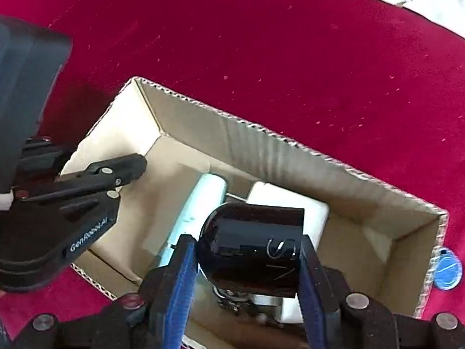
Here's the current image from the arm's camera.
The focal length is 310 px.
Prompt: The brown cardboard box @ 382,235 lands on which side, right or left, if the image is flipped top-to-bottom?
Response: right

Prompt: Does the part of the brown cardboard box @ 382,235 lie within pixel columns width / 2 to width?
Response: yes

